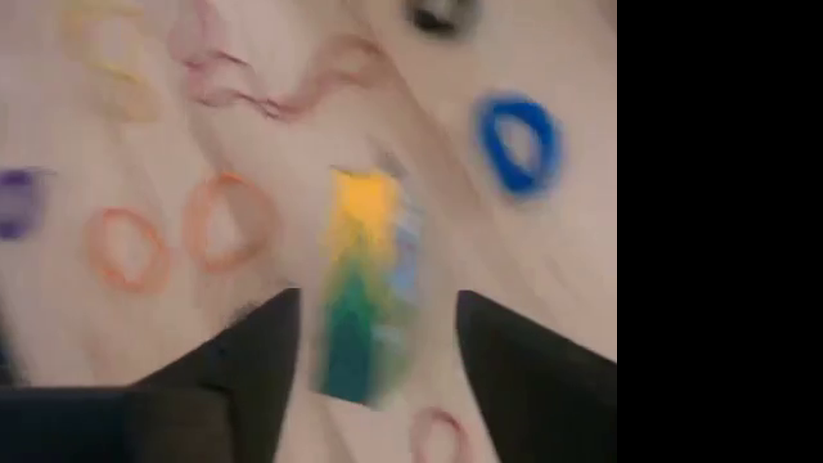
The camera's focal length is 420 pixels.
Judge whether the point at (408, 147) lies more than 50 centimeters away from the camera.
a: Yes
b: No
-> b: No
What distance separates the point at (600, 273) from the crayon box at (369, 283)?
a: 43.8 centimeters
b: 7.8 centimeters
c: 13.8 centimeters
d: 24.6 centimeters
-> c: 13.8 centimeters
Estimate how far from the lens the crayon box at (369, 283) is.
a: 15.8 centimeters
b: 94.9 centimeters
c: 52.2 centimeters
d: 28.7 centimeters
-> a: 15.8 centimeters
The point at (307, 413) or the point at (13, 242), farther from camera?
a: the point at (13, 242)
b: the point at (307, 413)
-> a: the point at (13, 242)
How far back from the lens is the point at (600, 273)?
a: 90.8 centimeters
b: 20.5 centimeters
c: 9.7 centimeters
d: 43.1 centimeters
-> b: 20.5 centimeters
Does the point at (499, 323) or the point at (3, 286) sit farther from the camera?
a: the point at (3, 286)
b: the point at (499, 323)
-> a: the point at (3, 286)
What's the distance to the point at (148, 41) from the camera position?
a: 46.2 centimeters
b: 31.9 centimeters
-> b: 31.9 centimeters
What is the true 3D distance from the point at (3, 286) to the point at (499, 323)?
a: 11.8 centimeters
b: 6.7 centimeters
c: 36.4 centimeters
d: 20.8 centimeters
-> c: 36.4 centimeters
